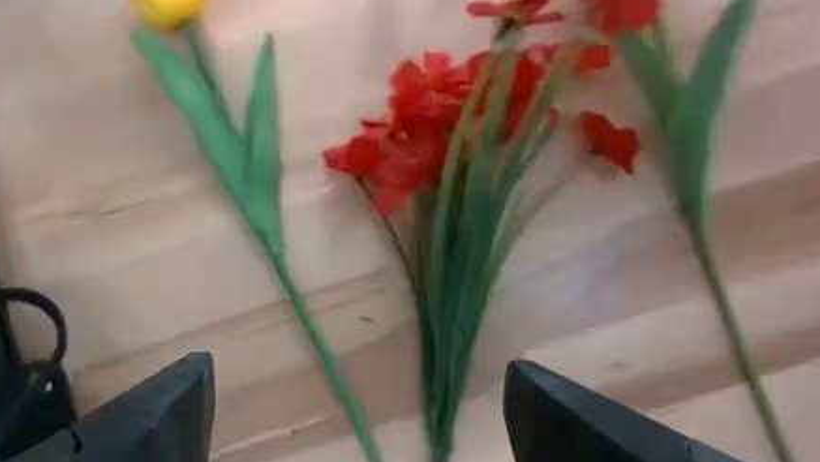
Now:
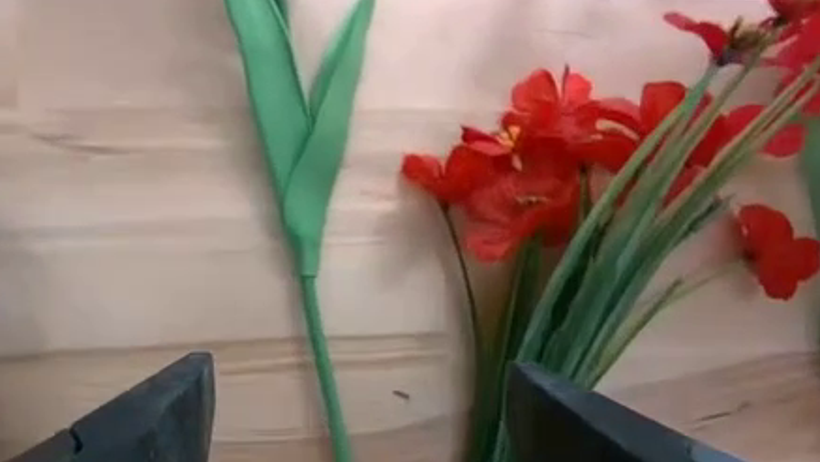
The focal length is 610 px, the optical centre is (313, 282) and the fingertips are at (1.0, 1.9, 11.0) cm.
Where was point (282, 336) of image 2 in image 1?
[273, 301]
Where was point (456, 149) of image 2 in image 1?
[353, 140]
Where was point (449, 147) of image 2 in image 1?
[349, 139]
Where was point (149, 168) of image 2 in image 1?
[151, 213]
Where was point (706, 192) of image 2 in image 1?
[537, 119]
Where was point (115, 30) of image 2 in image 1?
[99, 126]
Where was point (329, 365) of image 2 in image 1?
[309, 314]
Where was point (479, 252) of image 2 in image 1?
[389, 207]
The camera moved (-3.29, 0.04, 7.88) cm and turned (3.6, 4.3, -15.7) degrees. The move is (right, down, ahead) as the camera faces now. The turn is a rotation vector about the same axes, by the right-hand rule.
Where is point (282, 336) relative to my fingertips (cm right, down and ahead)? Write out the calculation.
In image 1: (273, 301)
Lens distortion: small
With the camera's turn undone = (273, 301) rotated by (-3.6, -4.3, 15.7) degrees = (218, 321)
Parallax in x = 218 - 282 = -64 px
Pixels from centre = 218 - 313 = -95 px
Depth = (focal length · move right - pixels from centre · move ahead) / parallax = (610 · (-3.29) - (-95) · 7.88) / (-64) = (-2006.9 - (-748.6)) / (-64) = -1258.3 / (-64) = 19.7 cm
Right of the camera = (x - centre x) · depth / focal length = (282 - 313) · 19.7 / 610 = -1.0 cm
Down from the camera = (y - centre y) · depth / focal length = (336 - 282) · 19.7 / 610 = 1.7 cm
Offset = (right, down, depth) - fingertips = (-1.0, 1.7, 19.7) - (1.0, 1.9, 11.0) = (-2.0, -0.2, 8.7) cm
Between the fingers? no
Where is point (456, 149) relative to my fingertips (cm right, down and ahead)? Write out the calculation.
In image 1: (353, 140)
Lens distortion: small
With the camera's turn undone = (353, 140) rotated by (-3.6, -4.3, 15.7) degrees = (339, 190)
Parallax in x = 339 - 456 = -117 px
Pixels from centre = 339 - 313 = 26 px
Depth = (focal length · move right - pixels from centre · move ahead) / parallax = (610 · (-3.29) - 26 · 7.88) / (-117) = (-2006.9 - 204.88) / (-117) = -2211.78 / (-117) = 18.9 cm
Right of the camera = (x - centre x) · depth / focal length = (456 - 313) · 18.9 / 610 = 4.4 cm
Down from the camera = (y - centre y) · depth / focal length = (149 - 282) · 18.9 / 610 = -4.1 cm
Offset = (right, down, depth) - fingertips = (4.4, -4.1, 18.9) - (1.0, 1.9, 11.0) = (3.4, -6.0, 7.9) cm
Between the fingers? no
